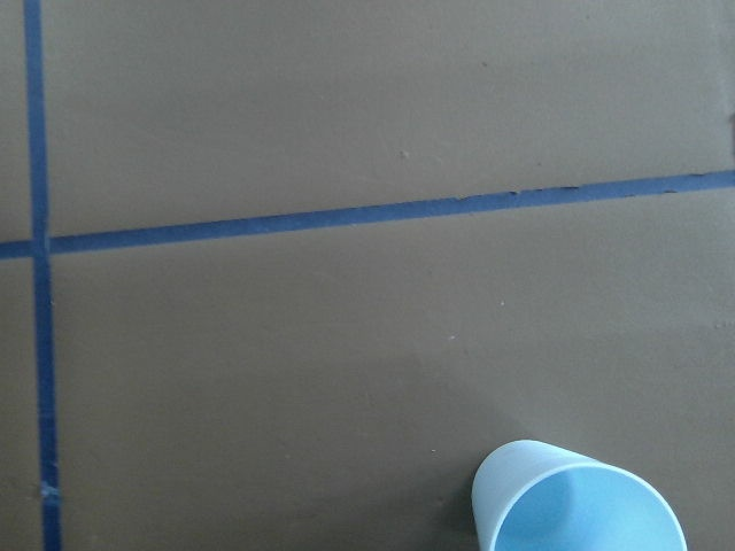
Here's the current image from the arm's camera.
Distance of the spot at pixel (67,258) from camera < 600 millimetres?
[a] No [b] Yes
[b]
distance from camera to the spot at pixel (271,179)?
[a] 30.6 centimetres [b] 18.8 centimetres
[a]
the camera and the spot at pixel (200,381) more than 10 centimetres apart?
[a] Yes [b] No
[a]
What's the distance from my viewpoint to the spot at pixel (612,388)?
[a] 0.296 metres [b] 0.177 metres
[a]
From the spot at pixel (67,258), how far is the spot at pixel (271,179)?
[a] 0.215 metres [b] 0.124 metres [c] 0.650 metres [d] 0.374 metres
[b]
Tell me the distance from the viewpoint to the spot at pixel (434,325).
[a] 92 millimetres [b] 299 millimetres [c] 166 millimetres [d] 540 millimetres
[b]
